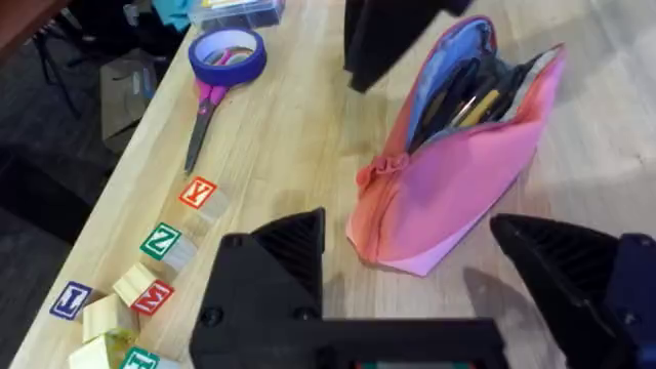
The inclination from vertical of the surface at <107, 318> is 85°.
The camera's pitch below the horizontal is 54°.
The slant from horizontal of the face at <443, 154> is 63°.
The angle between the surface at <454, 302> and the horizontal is 0°.
